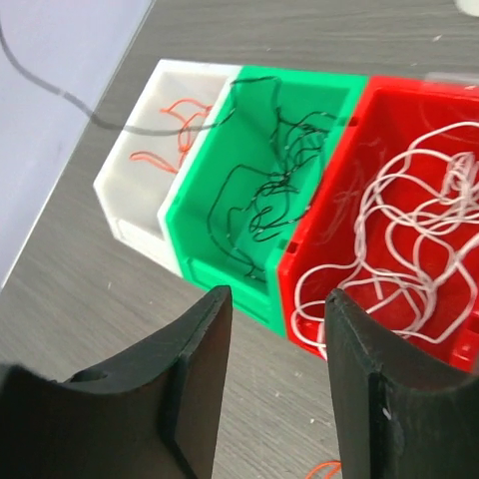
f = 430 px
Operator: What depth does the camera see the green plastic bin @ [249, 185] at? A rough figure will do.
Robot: 38 centimetres
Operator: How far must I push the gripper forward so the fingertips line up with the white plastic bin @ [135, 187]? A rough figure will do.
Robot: 24 centimetres
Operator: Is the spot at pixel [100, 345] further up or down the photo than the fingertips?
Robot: Down
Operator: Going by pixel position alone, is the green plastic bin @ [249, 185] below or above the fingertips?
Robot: Above
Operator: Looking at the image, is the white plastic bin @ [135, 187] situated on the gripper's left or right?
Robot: Left
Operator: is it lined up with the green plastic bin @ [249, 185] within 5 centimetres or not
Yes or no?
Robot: No
